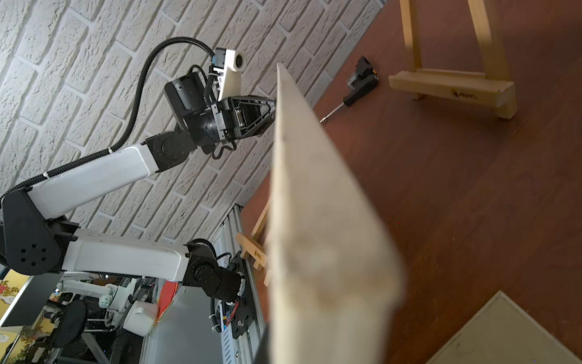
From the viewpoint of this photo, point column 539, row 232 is 0.256 m away.
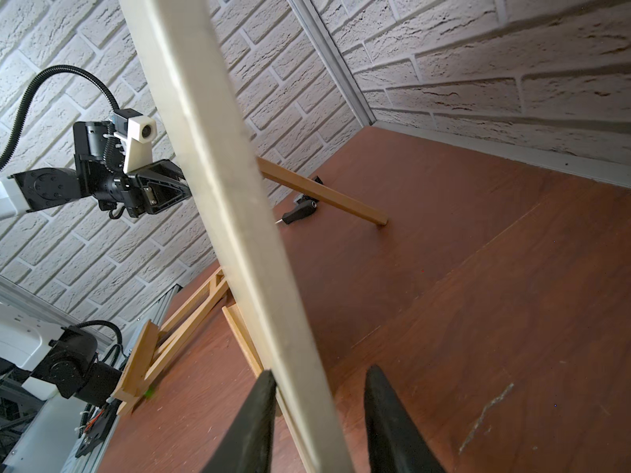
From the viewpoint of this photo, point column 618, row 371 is 0.142 m away.
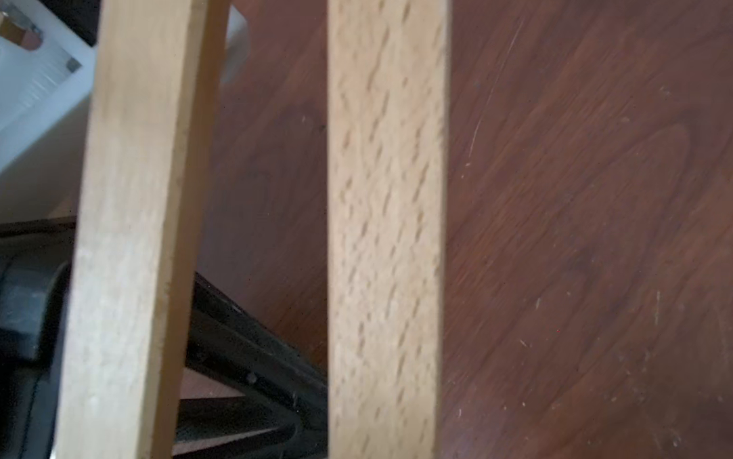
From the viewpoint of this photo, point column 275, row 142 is 0.221 m away.
